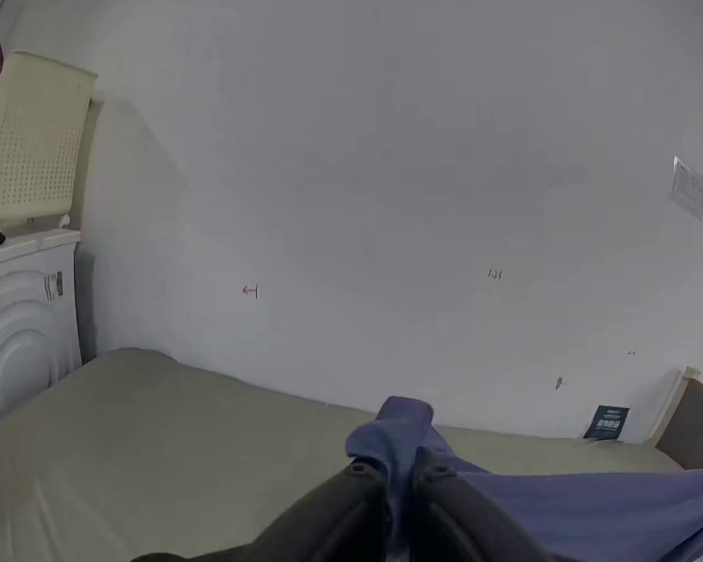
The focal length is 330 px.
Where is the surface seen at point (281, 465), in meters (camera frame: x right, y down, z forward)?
(-0.160, 0.387, 0.628)

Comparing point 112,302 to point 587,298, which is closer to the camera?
point 587,298

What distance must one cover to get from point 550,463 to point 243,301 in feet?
3.307

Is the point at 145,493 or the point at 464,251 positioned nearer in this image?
the point at 145,493

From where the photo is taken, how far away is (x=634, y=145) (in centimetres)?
73.1

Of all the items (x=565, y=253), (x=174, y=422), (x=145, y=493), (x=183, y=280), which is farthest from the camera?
(x=183, y=280)

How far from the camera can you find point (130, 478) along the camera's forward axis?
1.552 ft

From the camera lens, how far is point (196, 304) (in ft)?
3.103

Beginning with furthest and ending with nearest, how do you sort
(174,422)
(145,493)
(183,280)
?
(183,280), (174,422), (145,493)

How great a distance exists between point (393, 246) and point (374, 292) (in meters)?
0.134

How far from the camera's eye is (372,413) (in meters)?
0.910

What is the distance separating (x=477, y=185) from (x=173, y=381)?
0.994 metres

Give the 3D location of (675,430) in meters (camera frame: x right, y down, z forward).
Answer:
(1.198, 0.542, 0.732)

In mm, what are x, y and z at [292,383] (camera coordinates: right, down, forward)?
(-183, 304, 960)

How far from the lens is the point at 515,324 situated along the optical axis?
0.870 meters

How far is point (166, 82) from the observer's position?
833mm

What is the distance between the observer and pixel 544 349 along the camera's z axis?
87.3cm

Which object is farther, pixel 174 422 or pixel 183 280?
pixel 183 280

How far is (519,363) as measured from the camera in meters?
0.888

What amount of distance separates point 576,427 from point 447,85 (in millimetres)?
1192

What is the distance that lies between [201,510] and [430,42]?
119.6 centimetres

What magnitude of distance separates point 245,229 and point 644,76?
1378 mm

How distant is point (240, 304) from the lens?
36.71 inches
